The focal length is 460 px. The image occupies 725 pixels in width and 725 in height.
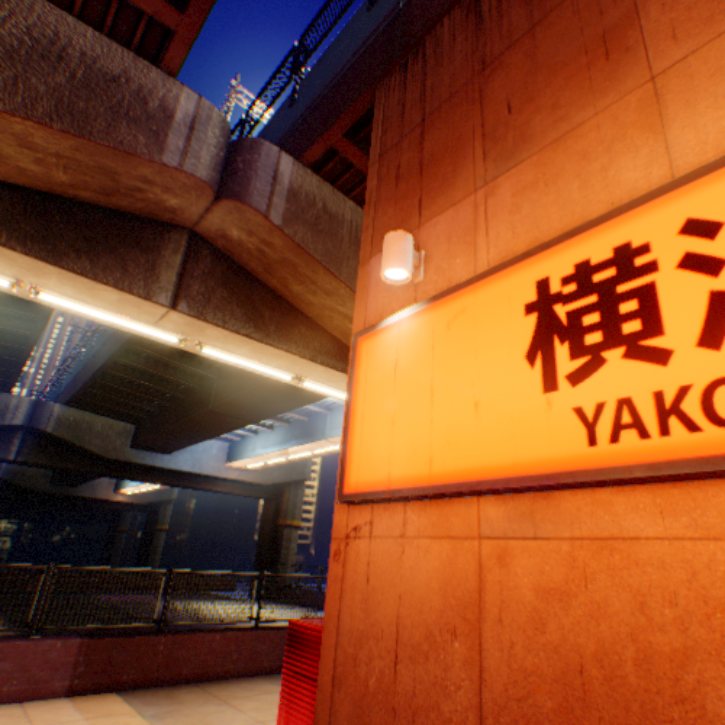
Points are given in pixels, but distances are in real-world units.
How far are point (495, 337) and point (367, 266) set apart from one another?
8.01 feet

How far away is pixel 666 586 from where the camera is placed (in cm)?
216

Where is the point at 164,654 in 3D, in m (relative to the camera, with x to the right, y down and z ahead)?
(-4.09, 6.11, 9.79)

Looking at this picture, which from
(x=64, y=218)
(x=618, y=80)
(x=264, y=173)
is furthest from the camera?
(x=264, y=173)

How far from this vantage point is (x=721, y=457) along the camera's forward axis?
6.53 feet

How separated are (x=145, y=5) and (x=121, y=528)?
6666 centimetres

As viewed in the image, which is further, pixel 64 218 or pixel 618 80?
pixel 64 218

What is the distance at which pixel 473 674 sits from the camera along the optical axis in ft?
9.17

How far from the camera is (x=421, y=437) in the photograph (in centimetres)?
353

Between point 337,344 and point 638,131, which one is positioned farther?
point 337,344

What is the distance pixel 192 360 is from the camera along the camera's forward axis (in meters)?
18.1

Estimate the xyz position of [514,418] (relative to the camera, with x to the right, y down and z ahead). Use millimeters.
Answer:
(985, 364, 2926)

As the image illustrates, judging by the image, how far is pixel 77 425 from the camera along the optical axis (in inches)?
968

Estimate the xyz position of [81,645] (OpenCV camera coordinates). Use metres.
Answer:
(-5.29, 5.40, 9.02)

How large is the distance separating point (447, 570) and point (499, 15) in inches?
213

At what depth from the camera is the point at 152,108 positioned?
22.4ft

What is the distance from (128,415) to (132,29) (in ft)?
74.2

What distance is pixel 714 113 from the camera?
2.72m

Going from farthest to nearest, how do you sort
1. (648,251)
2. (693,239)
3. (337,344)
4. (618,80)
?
(337,344) > (618,80) > (648,251) > (693,239)

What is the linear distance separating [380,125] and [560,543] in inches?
220

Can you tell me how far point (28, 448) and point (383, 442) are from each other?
2669 centimetres

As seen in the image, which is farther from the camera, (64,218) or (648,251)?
(64,218)

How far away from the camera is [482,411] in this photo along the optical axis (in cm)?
315
